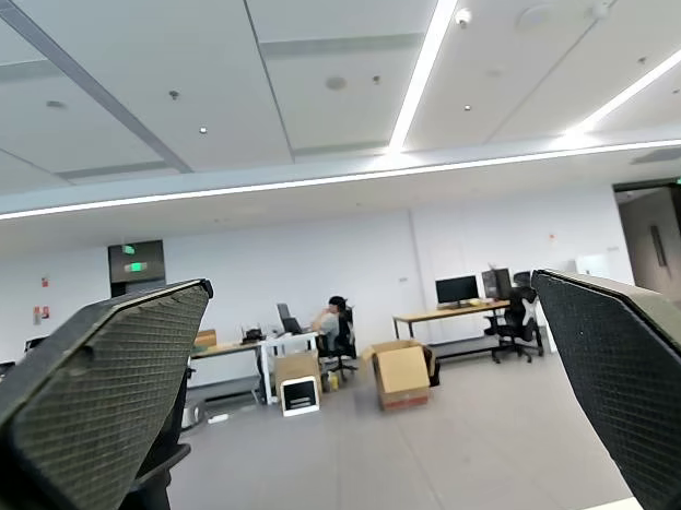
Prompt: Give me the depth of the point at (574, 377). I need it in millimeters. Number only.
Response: 78

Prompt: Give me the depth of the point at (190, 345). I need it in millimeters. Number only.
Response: 84

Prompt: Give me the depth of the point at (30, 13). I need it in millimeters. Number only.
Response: 1454

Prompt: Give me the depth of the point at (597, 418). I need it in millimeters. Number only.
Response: 70

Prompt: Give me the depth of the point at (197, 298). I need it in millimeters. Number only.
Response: 88

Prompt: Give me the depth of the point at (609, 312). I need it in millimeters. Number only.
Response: 63

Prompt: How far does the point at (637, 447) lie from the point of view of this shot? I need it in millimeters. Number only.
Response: 59

